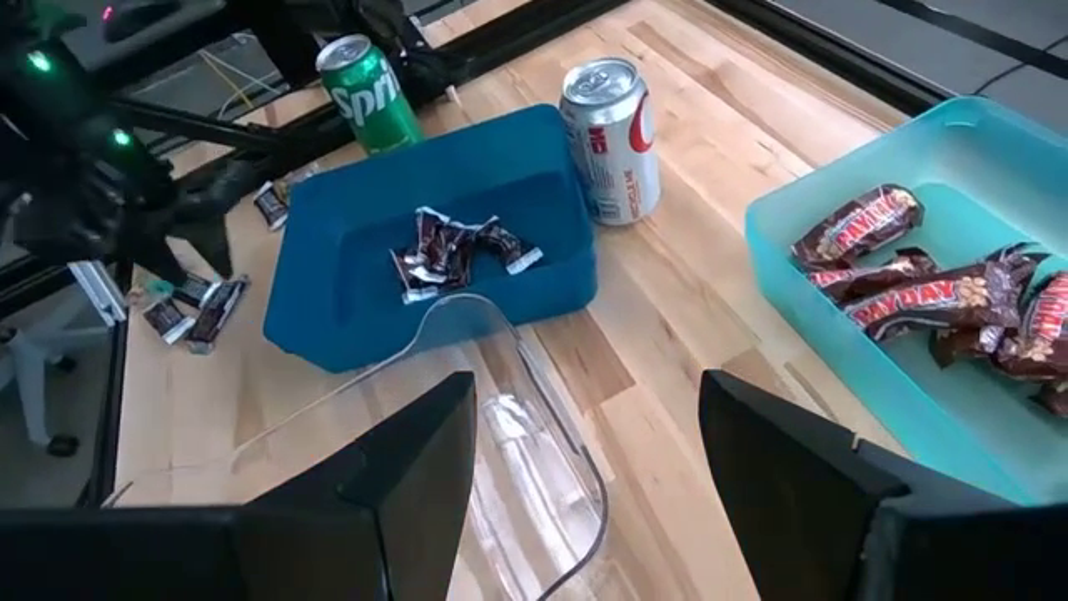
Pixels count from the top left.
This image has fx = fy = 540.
1. How far is the green can located at <371, 92> from the silver can located at <609, 141>? (Unit: centimeters) No need to be exact. Don't use digits.
twenty-six centimetres
2. Give me the width of the silver can located at <609, 141>, please. (Unit: centimeters) No need to be exact. Don't use digits.
six centimetres
3. How much length does the silver can located at <609, 141> have? (Unit: centimeters) No need to be exact. Don't use digits.
thirteen centimetres
4. please estimate depth for the silver can located at <609, 141>
(Unit: centimeters) No need to be exact. Don't use digits.
thirty-eight centimetres
